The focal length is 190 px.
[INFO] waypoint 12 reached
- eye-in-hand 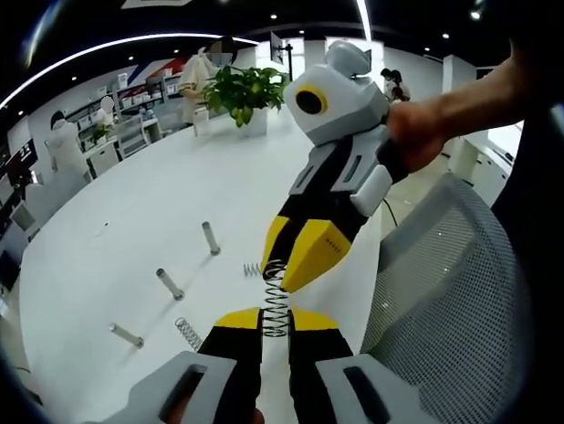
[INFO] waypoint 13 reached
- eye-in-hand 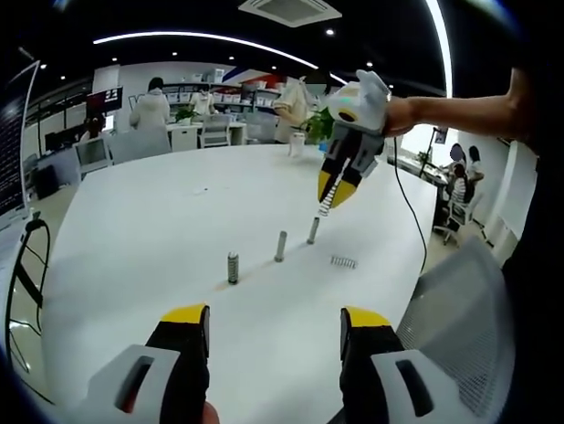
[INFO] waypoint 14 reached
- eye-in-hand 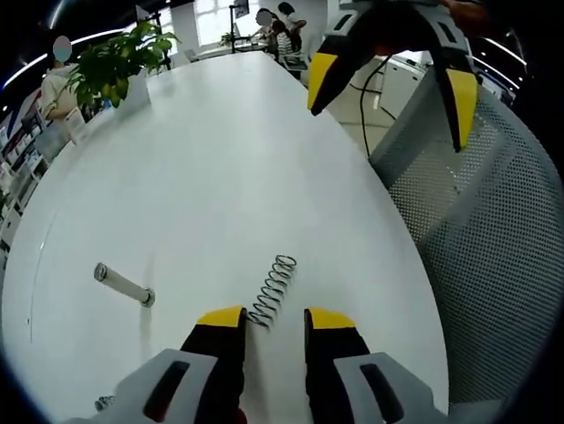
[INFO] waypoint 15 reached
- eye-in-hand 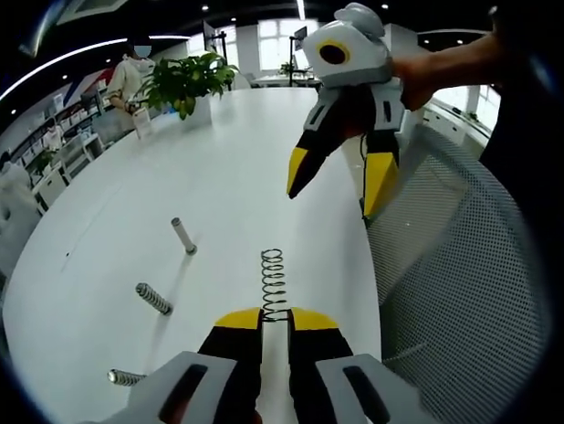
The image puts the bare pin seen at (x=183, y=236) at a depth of 21.7 cm.
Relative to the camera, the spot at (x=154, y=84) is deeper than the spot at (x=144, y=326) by 31.2 cm.
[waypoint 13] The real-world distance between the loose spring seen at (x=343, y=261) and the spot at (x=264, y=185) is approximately 38.3 cm.
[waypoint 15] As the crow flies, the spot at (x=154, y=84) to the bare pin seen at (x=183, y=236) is 64.6 cm.
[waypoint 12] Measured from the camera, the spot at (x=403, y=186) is 199.9 cm away.
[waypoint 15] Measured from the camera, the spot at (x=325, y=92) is 17.8 cm away.
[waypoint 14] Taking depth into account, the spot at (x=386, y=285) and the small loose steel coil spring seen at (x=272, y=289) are 8.8 cm apart.
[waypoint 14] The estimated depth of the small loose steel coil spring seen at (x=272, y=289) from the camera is 12.8 cm.
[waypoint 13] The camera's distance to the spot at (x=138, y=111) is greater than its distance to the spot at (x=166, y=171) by 96.3 cm.
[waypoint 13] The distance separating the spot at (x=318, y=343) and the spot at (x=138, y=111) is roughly 271.4 cm.
